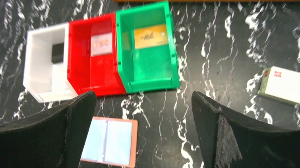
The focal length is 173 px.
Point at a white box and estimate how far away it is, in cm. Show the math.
Location: (293, 93)
Endpoints: (287, 103), (295, 71)
Span in pixels = √((295 − 287)² + (103 − 71)²) = 33 px
Actual span ≈ 6.2 cm
Depth = focal length × actual span / span in pixels = 173 × 6.2 / 33 = 32.5 cm
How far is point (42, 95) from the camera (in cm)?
42.7
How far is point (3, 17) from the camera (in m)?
0.580
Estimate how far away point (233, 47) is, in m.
0.393
